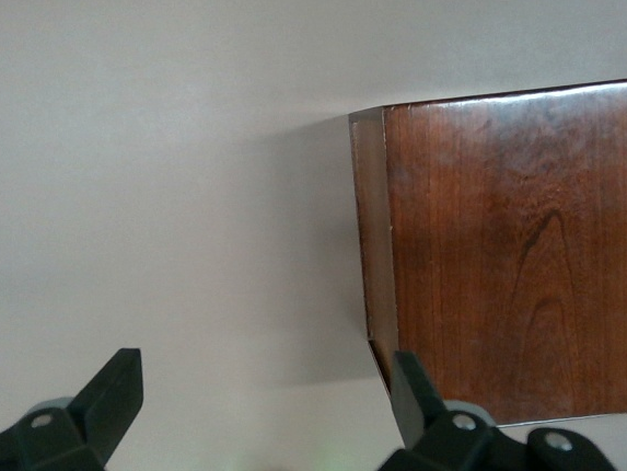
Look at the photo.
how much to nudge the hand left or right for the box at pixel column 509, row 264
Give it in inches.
8.7 in right

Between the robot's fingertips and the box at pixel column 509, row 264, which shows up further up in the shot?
the box at pixel column 509, row 264

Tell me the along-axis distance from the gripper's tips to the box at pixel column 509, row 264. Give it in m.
0.247 m

